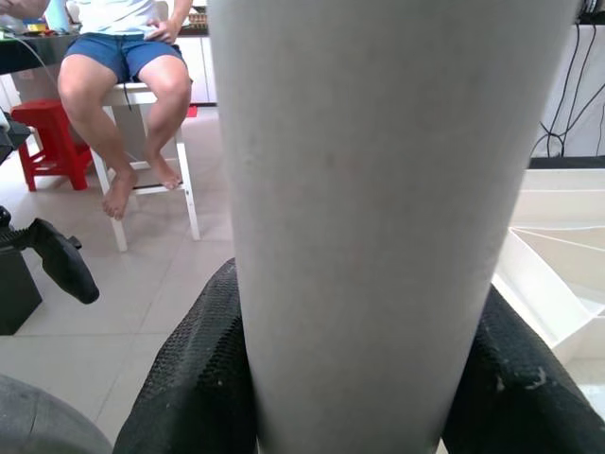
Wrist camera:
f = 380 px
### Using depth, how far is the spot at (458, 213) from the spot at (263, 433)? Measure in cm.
roughly 4.8 cm

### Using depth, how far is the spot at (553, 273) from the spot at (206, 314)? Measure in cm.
roughly 27.0 cm

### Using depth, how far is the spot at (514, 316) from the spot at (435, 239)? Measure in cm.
roughly 2.8 cm

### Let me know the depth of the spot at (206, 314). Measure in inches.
Close to 2.5 in.

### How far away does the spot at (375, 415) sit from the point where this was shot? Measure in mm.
It's roughly 56 mm from the lens.

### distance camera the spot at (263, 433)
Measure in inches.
2.5 in from the camera.

